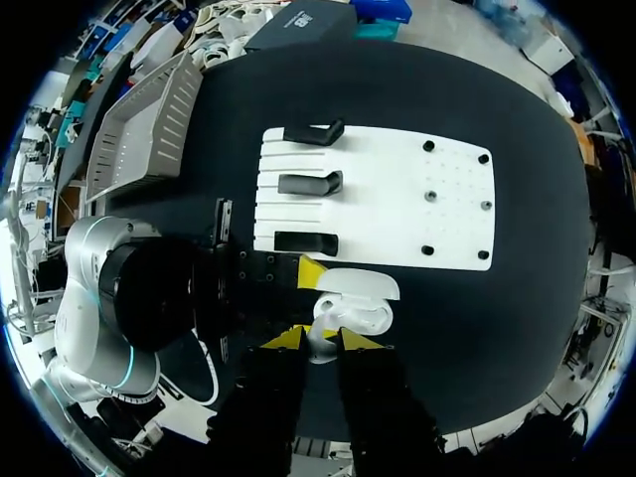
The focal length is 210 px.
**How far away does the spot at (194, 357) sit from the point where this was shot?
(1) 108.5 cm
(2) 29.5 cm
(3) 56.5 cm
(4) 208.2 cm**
(2)

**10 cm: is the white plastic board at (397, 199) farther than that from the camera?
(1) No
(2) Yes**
(2)

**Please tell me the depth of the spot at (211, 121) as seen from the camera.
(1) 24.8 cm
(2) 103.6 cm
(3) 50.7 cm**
(1)

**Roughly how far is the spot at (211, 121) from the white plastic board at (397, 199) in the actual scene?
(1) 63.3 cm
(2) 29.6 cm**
(2)

